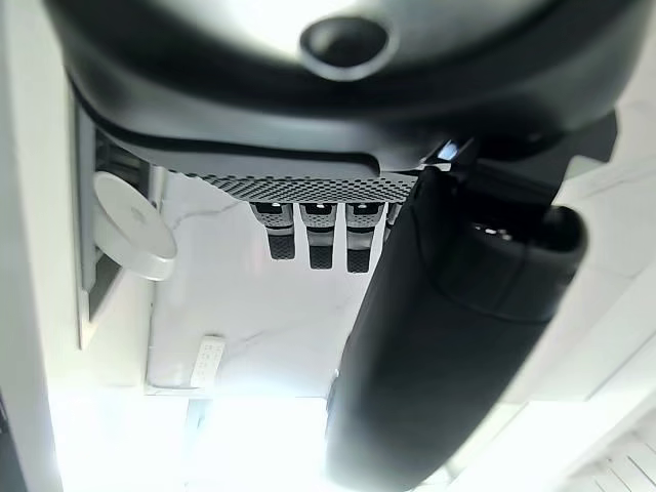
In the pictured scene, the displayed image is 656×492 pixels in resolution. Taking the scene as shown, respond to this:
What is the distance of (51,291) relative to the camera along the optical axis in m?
0.270

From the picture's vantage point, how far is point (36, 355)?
0.270 meters

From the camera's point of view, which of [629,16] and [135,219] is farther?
[135,219]

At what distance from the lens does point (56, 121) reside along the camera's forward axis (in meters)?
0.229

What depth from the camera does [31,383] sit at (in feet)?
0.932

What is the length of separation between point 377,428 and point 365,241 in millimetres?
123

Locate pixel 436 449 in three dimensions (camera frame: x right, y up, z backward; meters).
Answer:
(0.022, -0.046, -0.074)

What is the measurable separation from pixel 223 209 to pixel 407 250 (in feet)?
2.497

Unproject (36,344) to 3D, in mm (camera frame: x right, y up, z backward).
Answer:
(-263, -74, -265)

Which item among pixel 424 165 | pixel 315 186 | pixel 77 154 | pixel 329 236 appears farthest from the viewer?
pixel 77 154

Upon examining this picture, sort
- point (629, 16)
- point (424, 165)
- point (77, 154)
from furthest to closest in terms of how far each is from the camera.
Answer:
point (77, 154) > point (424, 165) > point (629, 16)

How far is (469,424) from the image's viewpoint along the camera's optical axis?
70 mm

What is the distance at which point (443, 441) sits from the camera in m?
0.073

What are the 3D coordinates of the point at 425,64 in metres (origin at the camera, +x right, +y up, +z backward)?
(0.012, 0.027, -0.043)

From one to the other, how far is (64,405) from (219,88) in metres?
0.456

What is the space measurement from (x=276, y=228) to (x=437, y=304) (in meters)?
0.128

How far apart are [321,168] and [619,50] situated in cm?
4.7

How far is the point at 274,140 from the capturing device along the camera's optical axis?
53 millimetres

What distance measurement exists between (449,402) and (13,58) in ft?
0.897

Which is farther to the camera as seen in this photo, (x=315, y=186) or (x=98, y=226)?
(x=98, y=226)

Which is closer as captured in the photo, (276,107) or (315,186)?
(276,107)

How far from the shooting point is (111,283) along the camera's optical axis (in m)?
0.424

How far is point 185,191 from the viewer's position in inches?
27.70
